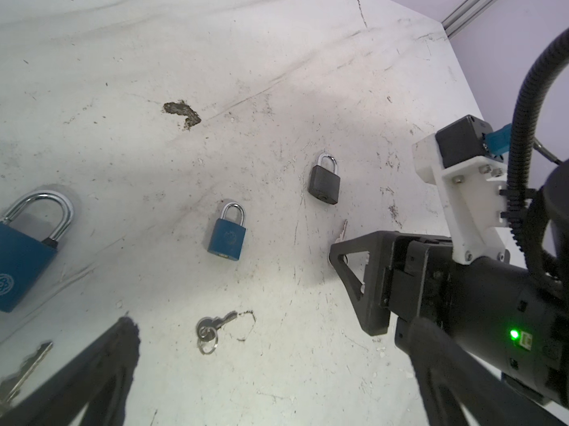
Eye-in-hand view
(1) If the gripper picked up the black padlock near (326, 181), would it bring it closer to the camera or farther from the camera to place it at the silver shackle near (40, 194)?
Solution: closer
(2) Which side is the silver shackle on compared to the black padlock near (326, 181) in the image, right or left?
Solution: left
(3) With respect to the small blue padlock near (229, 233), is the silver shackle on the right or the left as seen in the photo?
Solution: left
